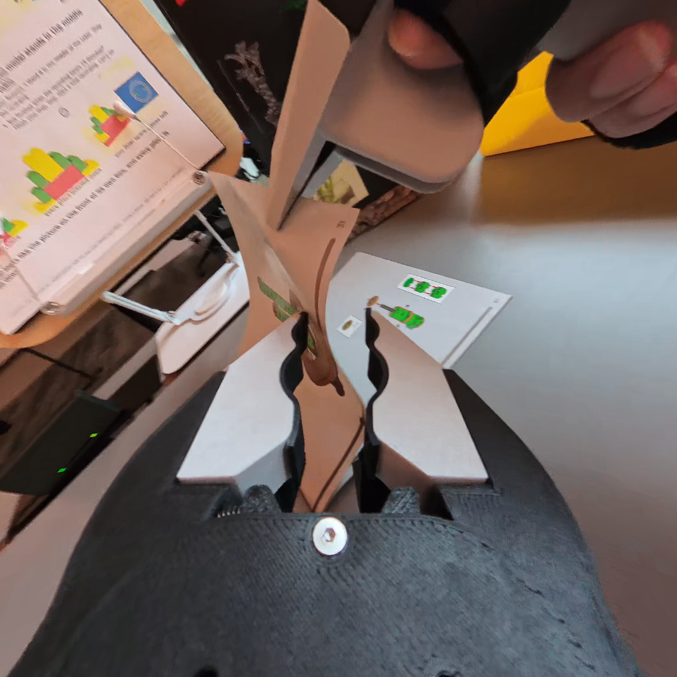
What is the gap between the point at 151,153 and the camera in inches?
11.24

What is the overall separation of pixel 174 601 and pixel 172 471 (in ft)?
0.089

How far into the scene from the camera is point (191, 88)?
28.9cm

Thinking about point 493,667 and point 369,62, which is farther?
point 369,62

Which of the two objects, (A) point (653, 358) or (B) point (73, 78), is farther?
(B) point (73, 78)

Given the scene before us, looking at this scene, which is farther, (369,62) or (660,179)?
(660,179)

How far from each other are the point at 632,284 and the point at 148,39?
446 mm

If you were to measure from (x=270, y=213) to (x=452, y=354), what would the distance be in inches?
5.72

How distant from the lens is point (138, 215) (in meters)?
0.289

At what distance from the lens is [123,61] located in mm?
267

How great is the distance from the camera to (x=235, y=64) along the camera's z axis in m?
0.230

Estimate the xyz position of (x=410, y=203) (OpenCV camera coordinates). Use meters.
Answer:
(0.083, -0.157, 0.330)

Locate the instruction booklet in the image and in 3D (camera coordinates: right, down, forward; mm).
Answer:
[458,322], at (87, -12, 206)

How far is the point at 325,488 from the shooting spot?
0.181 meters

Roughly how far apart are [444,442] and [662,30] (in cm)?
11.9

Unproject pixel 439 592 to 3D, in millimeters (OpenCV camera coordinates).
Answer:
(16, 39, 44)

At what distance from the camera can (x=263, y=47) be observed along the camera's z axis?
226 millimetres

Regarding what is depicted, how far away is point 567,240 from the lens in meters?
0.200
